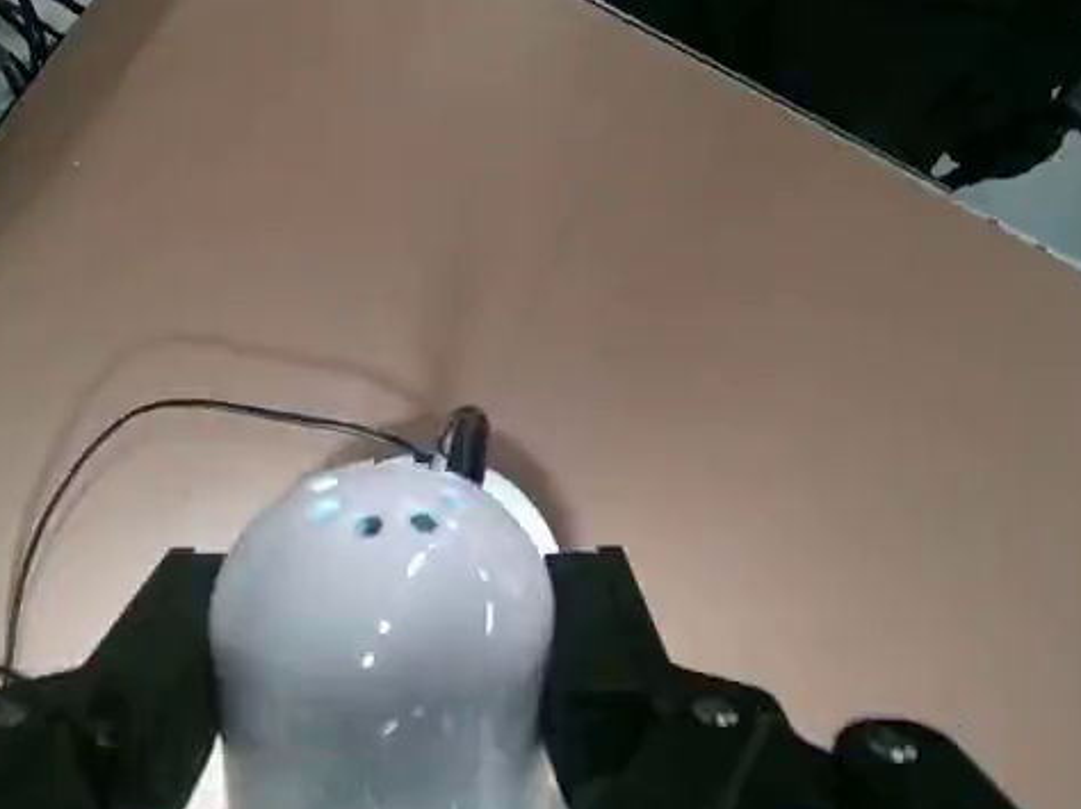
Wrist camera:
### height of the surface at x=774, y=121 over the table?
Measured up from the table, the surface at x=774, y=121 is at 0.0 centimetres.

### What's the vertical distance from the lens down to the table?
The lens's height over the table is 51.0 centimetres.

